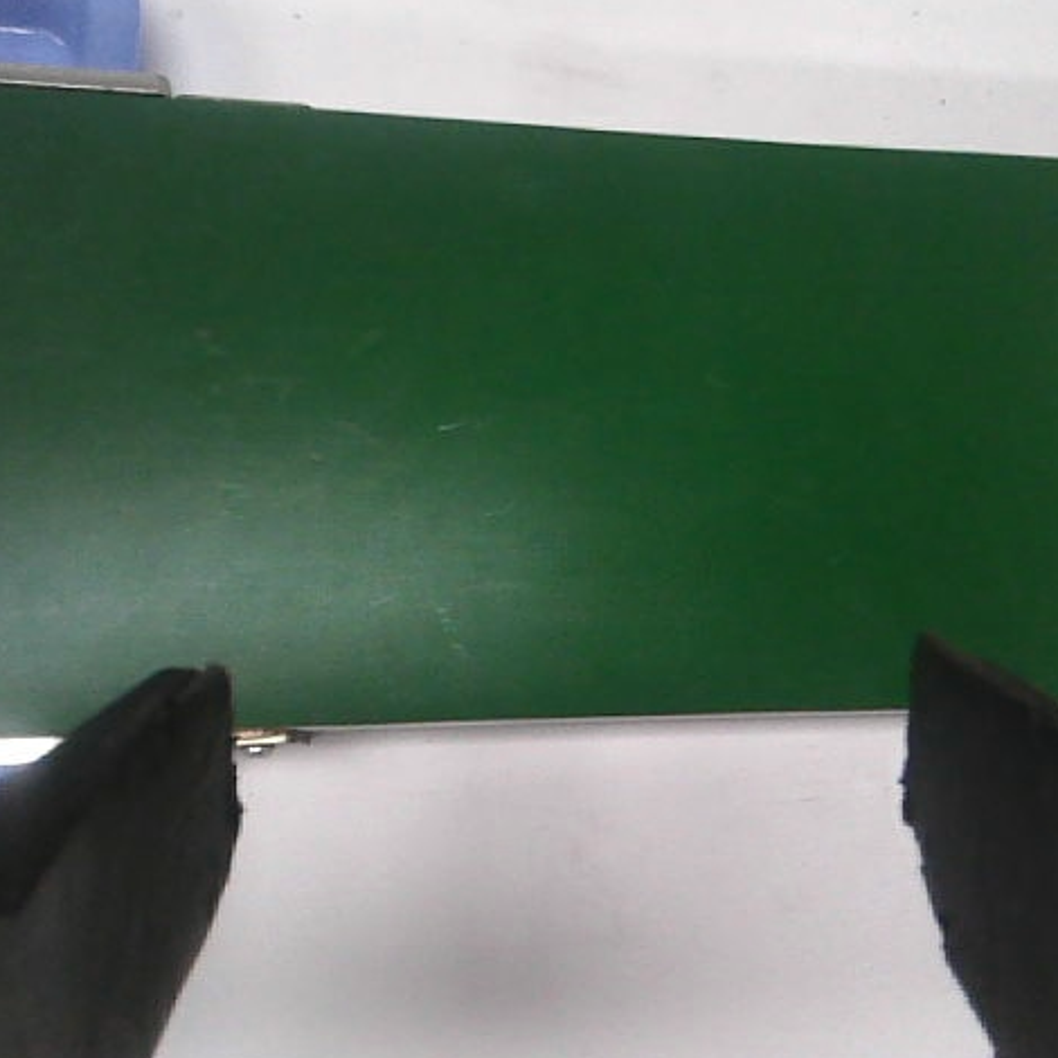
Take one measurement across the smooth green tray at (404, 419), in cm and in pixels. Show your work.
Real size ≈ 14.4 cm
Opposite edges: (567, 131), (567, 714)
Size in pixels = 714 - 131 = 583 px
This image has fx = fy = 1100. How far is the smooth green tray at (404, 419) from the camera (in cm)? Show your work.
Depth = focal length · real size / size in pixels = 1100 · 14.4 / 583 = 27.2 cm
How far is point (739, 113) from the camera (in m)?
0.365
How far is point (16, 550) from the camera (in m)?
0.236
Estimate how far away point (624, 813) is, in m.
0.309
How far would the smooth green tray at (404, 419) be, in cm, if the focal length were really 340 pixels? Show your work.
Depth = focal length · real size / size in pixels = 340 · 14.4 / 583 = 8.4 cm
